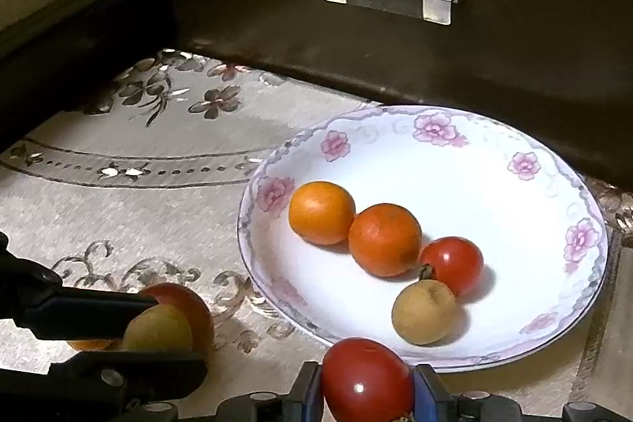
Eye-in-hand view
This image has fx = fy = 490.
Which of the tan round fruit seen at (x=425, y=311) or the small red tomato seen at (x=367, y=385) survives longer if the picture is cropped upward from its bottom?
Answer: the tan round fruit
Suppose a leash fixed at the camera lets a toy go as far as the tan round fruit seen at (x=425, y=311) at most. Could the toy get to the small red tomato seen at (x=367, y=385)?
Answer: yes
